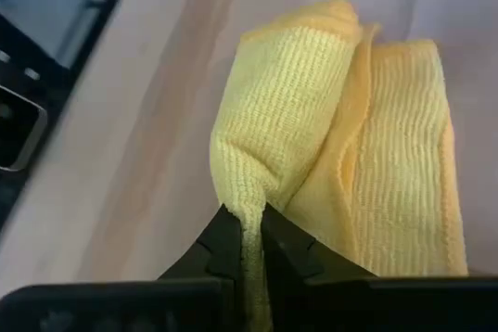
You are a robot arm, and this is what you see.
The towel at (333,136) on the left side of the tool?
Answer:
No
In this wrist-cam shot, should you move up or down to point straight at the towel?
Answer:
Up
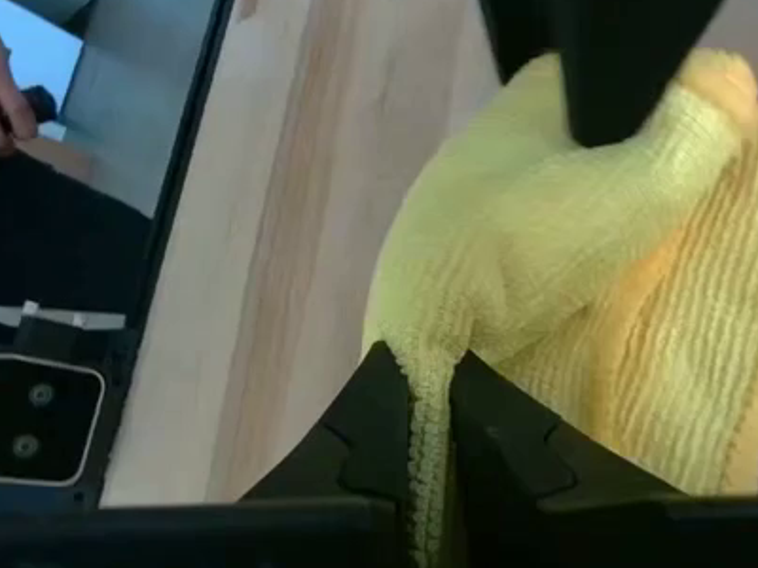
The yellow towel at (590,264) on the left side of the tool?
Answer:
No
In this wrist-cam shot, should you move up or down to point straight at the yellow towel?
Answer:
Up
